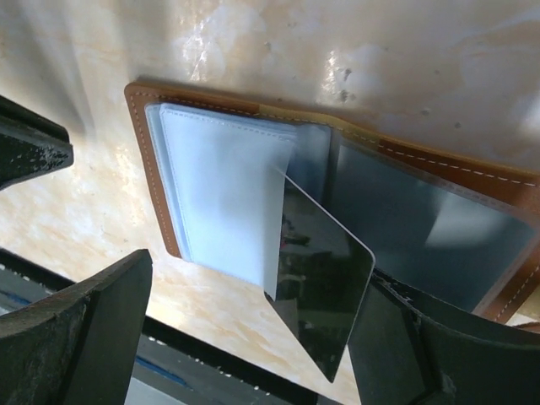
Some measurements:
Question: checking depth order, the spot at column 274, row 65 or the spot at column 201, row 195 nearer the camera? Reply in plain English.
Answer: That's the spot at column 274, row 65.

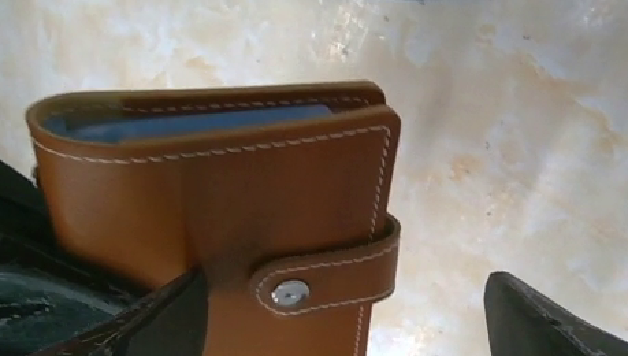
Question: checking depth order, the spot at column 416, row 126 or the spot at column 127, row 347 nearer the camera? Reply in plain English.
Answer: That's the spot at column 127, row 347.

